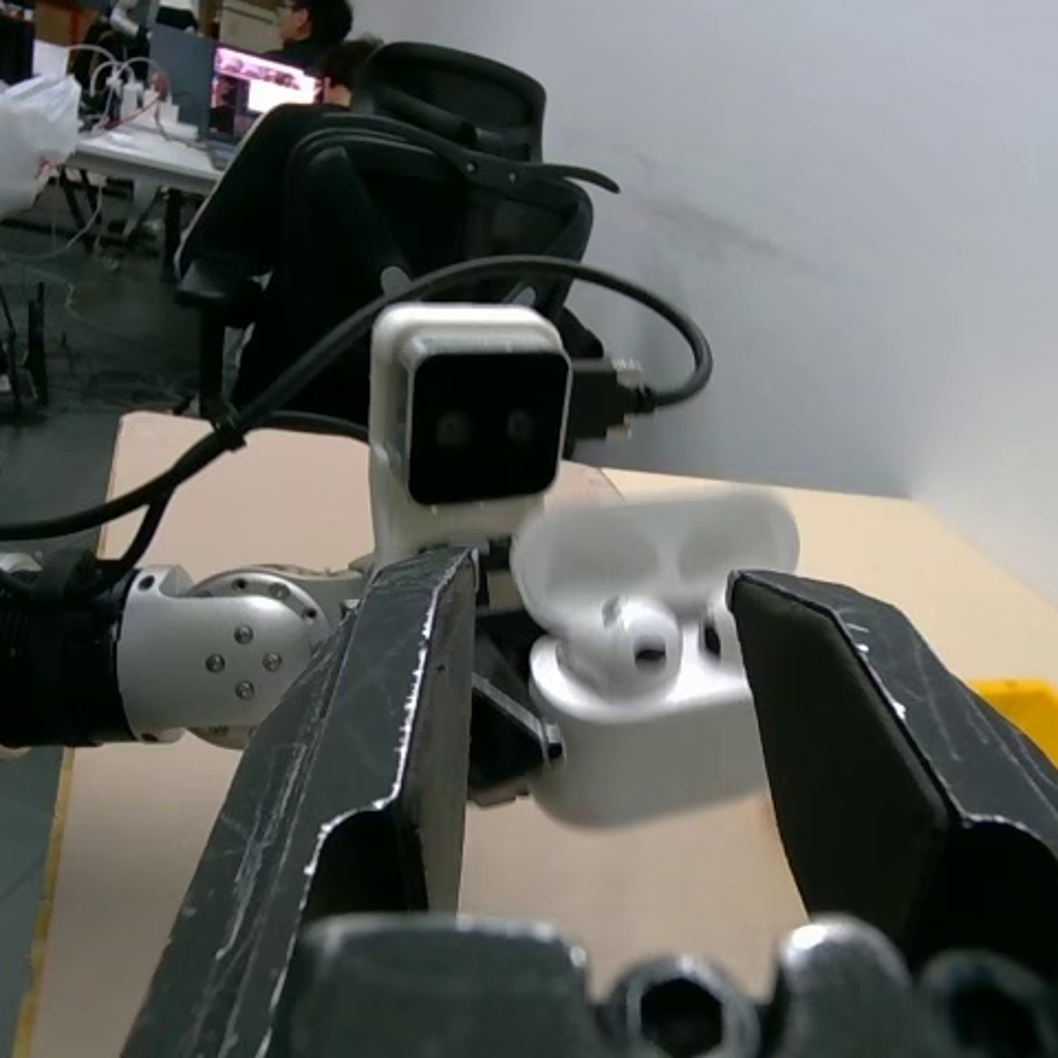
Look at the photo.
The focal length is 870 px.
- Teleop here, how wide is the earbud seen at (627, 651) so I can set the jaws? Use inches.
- 0.9in.
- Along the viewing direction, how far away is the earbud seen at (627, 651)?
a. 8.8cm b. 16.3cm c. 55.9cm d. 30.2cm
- b
